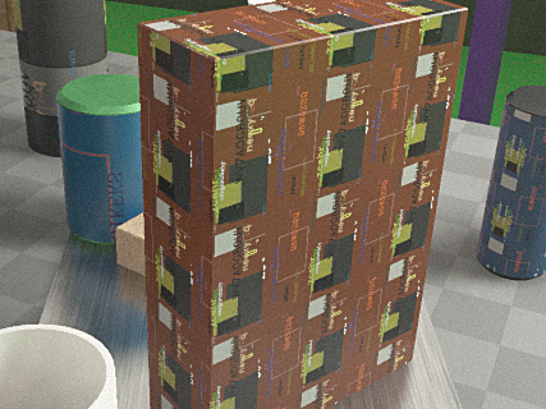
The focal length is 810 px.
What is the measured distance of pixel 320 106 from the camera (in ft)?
1.16

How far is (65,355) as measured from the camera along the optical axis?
34.4 centimetres

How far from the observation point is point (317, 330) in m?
0.42

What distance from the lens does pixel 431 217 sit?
44.8cm

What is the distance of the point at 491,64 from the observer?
5.800 feet

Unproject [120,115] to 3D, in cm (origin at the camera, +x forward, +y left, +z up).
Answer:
(55.0, 10.3, 6.0)

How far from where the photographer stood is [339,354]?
17.45 inches

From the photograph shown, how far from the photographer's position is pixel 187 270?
36.9 cm

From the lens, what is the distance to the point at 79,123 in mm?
554

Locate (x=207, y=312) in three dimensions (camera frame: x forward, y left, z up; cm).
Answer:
(36.5, 2.9, -4.9)

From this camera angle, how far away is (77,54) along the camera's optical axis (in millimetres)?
688
